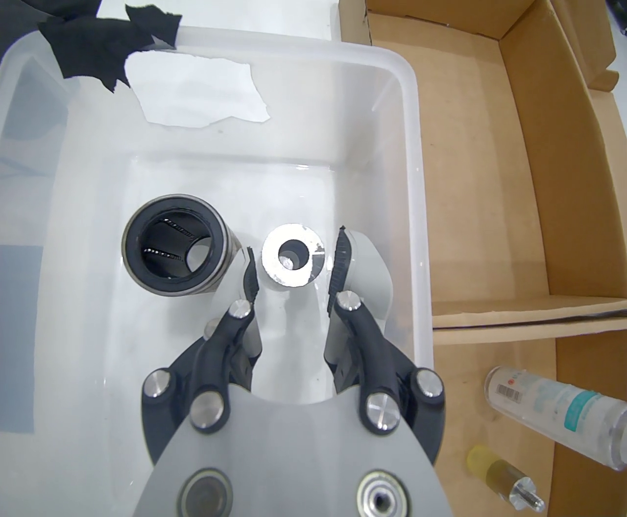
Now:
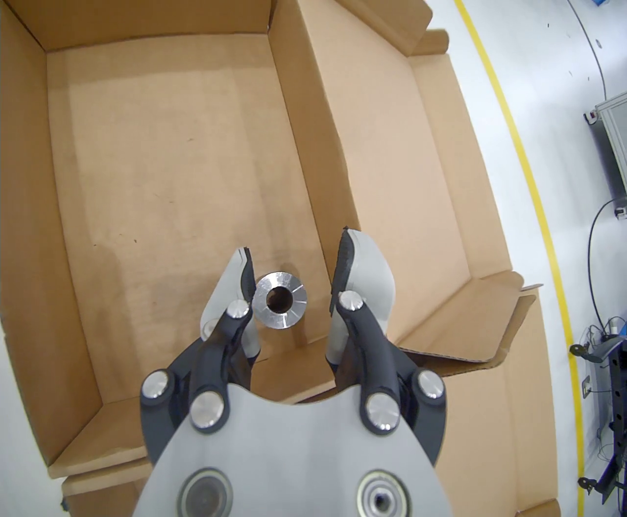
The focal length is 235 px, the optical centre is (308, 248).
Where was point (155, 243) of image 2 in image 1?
hidden
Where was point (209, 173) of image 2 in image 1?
[460, 131]
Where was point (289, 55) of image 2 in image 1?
[535, 57]
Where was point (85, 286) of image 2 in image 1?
hidden
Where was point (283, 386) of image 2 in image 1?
[557, 306]
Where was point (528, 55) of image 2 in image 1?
[625, 120]
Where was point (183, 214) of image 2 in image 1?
[439, 158]
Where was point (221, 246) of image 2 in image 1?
[465, 191]
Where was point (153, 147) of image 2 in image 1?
[421, 100]
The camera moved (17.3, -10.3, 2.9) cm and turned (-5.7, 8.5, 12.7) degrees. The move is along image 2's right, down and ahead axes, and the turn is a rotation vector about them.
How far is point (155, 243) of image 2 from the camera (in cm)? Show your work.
In image 1: hidden, so can't triangulate
Depth by eye ≈ 18.7 cm
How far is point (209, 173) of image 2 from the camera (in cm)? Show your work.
In image 1: (460, 131)
Lens distortion: too large to triangulate
Depth by eye ≈ 20.3 cm
